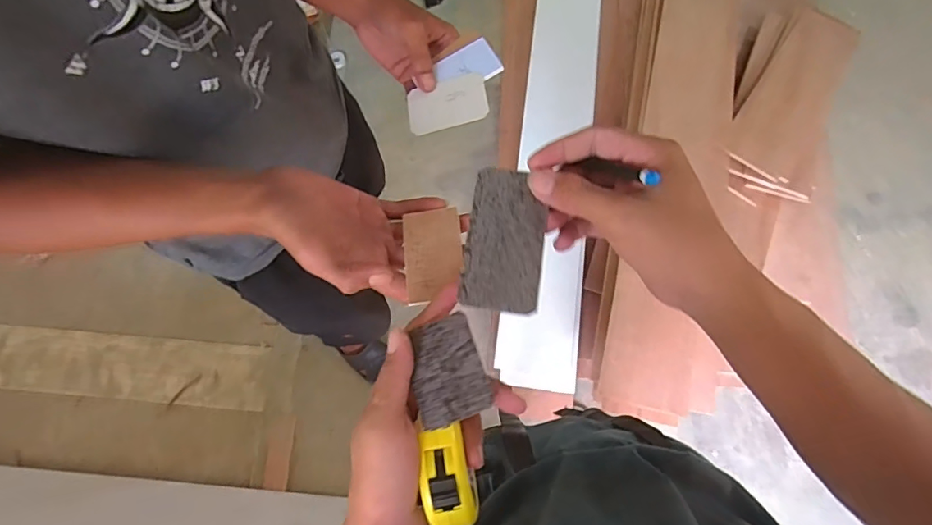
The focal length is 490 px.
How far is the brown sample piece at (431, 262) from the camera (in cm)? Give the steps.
Endpoints: (421, 211), (426, 303)
True size ≈ 7.0 cm
Size in the image = √((426 − 421)² + (303 − 211)²) = 92 px
Depth = focal length × true size / size in the image = 490 × 7.0 / 92 = 37.3 cm
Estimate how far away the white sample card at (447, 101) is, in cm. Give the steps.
Endpoints: (408, 114), (486, 94)
True size ≈ 7.8 cm
Size in the image = √((486 − 408)² + (114 − 94)²) = 81 px
Depth = focal length × true size / size in the image = 490 × 7.8 / 81 = 47.2 cm
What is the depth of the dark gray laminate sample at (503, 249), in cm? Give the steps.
Endpoints: (514, 170), (496, 311)
True size ≈ 9.0 cm
Size in the image = √((514 − 496)² + (311 − 170)²) = 142 px
Depth = focal length × true size / size in the image = 490 × 9.0 / 142 = 31.1 cm
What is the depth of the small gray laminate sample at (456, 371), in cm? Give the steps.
Endpoints: (426, 324), (465, 420)
True size ≈ 6.6 cm
Size in the image = √((465 − 426)² + (420 − 324)²) = 104 px
Depth = focal length × true size / size in the image = 490 × 6.6 / 104 = 31.1 cm
